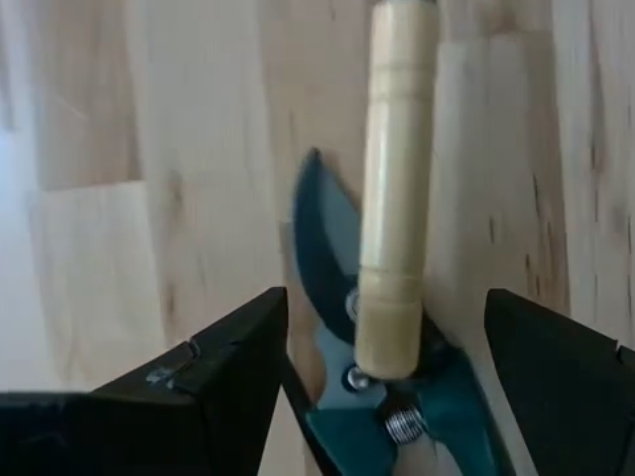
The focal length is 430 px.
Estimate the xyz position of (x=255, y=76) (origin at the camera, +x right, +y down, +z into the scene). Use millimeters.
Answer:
(-19, -51, 138)

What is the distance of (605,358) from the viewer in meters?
0.065

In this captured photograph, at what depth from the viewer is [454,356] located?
124 millimetres

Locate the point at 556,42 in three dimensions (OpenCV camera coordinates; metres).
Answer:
(0.071, -0.058, 0.121)

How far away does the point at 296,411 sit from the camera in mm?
140

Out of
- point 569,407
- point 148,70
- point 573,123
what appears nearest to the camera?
point 569,407

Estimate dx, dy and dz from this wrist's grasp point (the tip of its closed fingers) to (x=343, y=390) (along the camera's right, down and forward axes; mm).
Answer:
(-10, 27, 22)

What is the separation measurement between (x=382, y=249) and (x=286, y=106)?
6.1cm

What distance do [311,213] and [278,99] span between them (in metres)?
0.038

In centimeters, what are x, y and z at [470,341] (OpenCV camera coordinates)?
(4.8, 3.3, 13.1)

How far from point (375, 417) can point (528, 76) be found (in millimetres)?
111

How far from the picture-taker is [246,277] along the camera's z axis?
14.3 cm

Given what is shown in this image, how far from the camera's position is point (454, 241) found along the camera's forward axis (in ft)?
0.427

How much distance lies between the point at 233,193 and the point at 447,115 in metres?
0.072

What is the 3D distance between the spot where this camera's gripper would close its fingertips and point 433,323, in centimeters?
2.6

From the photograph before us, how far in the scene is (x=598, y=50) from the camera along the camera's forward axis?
0.119 metres

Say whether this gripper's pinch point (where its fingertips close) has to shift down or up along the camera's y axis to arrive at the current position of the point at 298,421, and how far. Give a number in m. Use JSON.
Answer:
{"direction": "down", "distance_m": 0.040}

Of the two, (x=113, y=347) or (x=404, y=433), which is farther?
(x=113, y=347)

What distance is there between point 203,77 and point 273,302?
0.084 metres

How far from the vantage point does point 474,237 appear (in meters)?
0.129

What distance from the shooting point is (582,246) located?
123mm

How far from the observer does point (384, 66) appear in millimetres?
100

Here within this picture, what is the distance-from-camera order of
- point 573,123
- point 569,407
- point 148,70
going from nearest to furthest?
point 569,407 < point 573,123 < point 148,70

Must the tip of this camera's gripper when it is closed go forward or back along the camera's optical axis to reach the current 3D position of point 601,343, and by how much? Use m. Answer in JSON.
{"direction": "back", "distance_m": 0.037}

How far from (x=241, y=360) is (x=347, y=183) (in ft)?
0.248

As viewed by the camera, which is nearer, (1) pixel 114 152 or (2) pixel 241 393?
(2) pixel 241 393

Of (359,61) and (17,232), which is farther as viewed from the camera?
(17,232)
